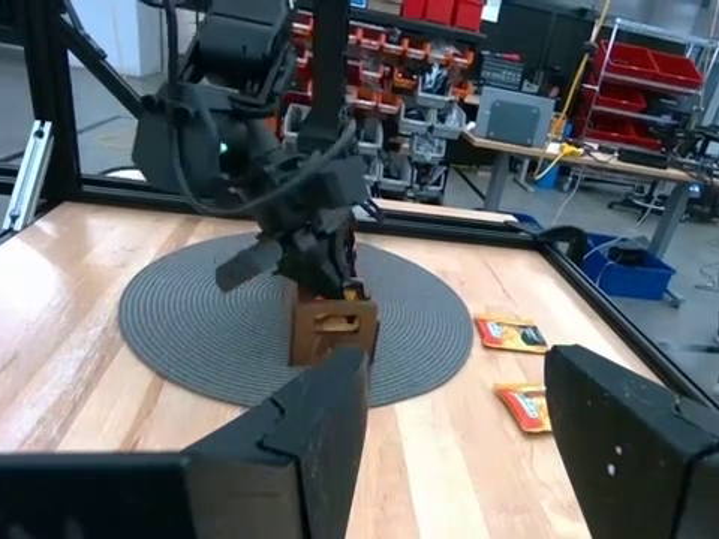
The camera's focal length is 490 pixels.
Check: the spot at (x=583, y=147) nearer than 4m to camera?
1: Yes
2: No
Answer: 1
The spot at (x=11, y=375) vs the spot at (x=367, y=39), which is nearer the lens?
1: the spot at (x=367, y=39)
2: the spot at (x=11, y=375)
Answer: 2
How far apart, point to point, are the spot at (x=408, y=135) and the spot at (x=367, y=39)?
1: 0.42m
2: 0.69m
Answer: 1
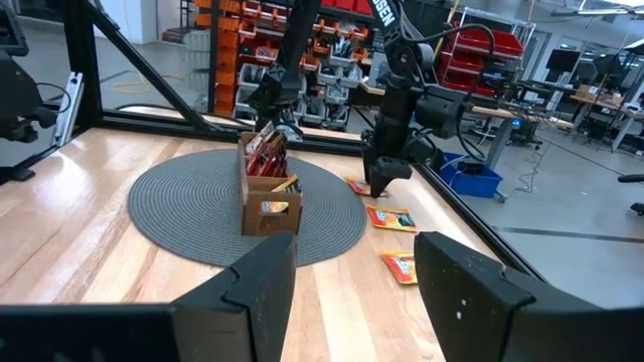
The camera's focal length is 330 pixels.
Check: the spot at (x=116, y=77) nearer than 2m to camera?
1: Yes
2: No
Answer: 2
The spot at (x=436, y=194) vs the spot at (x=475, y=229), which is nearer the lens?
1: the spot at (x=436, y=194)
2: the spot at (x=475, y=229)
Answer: 2
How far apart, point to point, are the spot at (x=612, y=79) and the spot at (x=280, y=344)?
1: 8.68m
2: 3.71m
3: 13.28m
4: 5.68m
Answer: 4
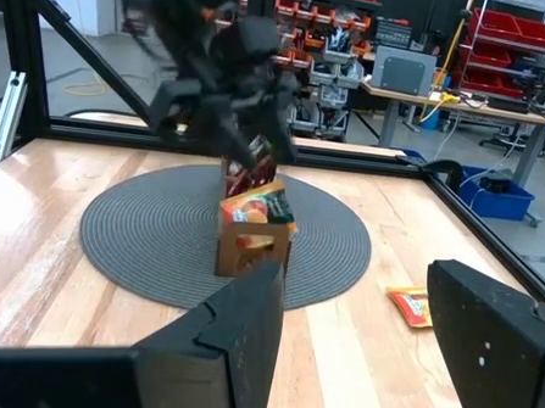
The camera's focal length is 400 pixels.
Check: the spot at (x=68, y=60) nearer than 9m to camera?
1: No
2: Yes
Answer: 2
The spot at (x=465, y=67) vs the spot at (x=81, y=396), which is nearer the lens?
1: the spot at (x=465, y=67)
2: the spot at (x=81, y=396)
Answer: 2
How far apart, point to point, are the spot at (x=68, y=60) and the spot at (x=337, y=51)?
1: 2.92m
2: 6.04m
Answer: 1
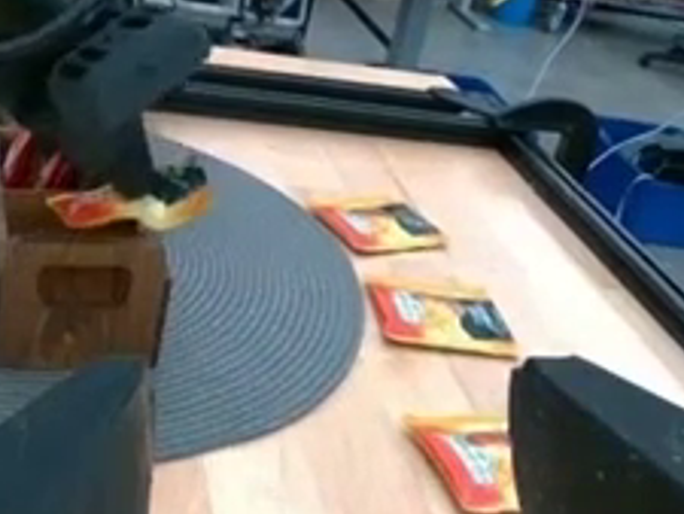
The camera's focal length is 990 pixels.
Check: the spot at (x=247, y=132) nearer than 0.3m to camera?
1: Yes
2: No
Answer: 2
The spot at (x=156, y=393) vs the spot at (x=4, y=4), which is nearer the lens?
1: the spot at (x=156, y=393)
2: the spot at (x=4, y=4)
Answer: 2
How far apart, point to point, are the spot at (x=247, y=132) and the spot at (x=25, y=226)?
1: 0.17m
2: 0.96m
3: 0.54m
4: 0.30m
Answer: 4
